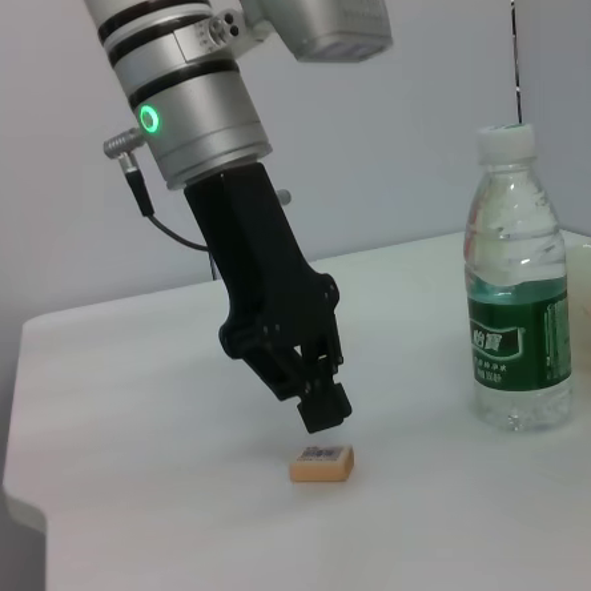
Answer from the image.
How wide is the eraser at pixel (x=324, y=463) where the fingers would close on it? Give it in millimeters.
20 mm
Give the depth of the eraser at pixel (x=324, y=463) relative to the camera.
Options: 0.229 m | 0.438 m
0.438 m
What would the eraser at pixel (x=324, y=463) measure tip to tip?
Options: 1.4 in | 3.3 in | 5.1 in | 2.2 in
1.4 in
